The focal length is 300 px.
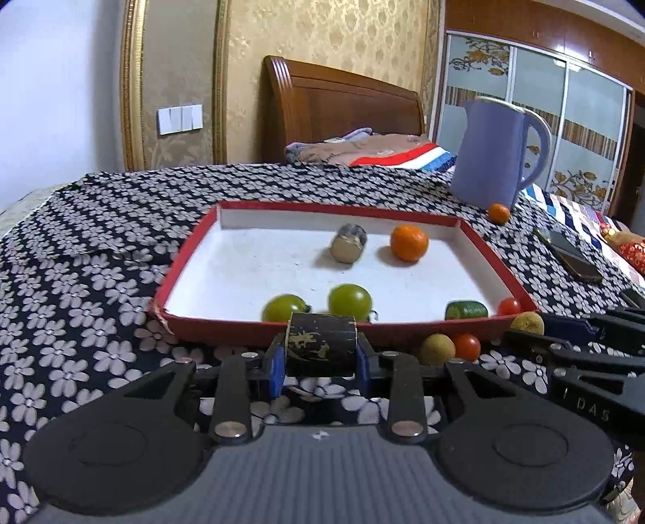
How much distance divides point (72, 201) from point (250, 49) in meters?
0.976

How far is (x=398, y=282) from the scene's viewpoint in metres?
0.296

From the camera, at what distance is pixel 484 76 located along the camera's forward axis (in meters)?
2.613

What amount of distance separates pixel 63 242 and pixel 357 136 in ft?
4.957

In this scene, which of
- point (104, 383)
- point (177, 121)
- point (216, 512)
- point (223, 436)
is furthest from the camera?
point (177, 121)

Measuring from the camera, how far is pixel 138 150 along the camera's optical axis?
0.789m

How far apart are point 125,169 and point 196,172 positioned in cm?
42.8

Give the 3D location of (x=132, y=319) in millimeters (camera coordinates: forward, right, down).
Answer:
(219, -159, 44)

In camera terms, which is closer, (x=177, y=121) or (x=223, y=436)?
(x=223, y=436)

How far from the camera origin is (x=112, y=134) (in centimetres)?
76.4

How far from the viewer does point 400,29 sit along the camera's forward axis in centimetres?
178.0

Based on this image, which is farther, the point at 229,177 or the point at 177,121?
the point at 177,121

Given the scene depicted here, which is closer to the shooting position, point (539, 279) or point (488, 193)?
point (539, 279)

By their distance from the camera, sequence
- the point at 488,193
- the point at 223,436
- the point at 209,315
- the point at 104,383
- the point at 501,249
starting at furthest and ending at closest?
the point at 488,193 → the point at 501,249 → the point at 209,315 → the point at 104,383 → the point at 223,436

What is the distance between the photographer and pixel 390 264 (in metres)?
0.321

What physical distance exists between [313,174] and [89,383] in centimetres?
54.2

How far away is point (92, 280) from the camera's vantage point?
0.838 ft

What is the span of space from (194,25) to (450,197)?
1002 millimetres

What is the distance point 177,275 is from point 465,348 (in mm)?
239

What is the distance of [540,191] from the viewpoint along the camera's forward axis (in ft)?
5.139

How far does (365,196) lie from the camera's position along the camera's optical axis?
20.35 inches

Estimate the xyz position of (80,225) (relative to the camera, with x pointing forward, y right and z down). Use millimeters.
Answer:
(358, -372, -66)

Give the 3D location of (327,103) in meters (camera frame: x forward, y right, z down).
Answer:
(1.374, 0.041, -0.837)
